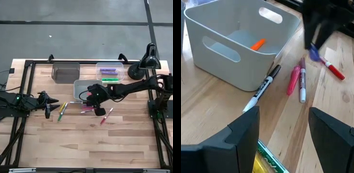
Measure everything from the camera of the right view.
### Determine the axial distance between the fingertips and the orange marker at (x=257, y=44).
0.286 m

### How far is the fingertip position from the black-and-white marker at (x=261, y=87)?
0.168 m

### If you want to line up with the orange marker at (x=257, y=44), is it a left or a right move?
left

